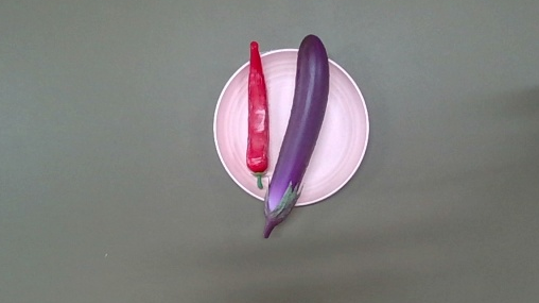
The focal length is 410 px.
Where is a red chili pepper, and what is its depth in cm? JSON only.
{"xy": [258, 108], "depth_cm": 51.4}
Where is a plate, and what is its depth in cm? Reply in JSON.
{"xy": [337, 155], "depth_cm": 53.7}
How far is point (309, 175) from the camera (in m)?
0.542
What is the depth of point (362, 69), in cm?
53.4
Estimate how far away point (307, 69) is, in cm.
47.2
